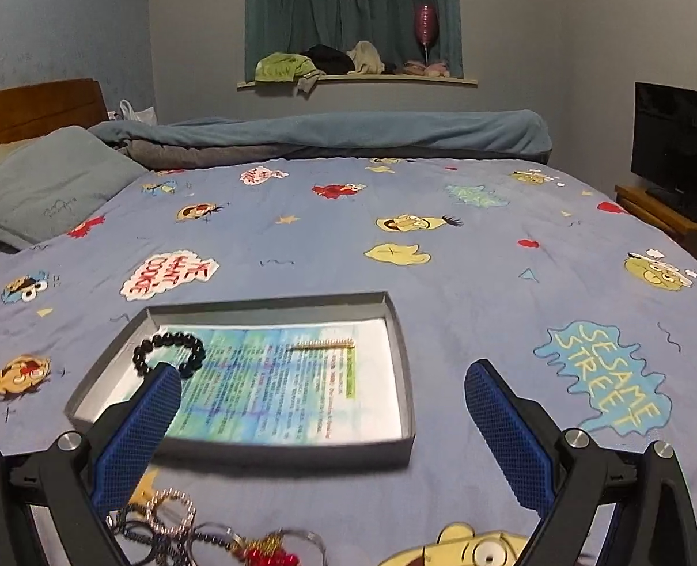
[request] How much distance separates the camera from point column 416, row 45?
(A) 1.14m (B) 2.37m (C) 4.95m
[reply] B
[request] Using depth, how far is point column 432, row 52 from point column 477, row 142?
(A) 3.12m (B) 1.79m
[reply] B
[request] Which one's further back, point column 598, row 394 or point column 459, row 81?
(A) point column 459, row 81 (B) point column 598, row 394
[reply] A
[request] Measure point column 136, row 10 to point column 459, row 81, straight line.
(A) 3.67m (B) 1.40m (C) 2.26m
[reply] C
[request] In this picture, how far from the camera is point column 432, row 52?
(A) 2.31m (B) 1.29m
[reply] A
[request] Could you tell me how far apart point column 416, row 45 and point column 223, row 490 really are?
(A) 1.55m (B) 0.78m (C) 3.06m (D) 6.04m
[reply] C
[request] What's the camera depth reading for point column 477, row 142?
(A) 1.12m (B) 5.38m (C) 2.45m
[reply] A
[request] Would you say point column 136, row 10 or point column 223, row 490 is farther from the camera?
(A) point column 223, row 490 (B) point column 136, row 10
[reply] B
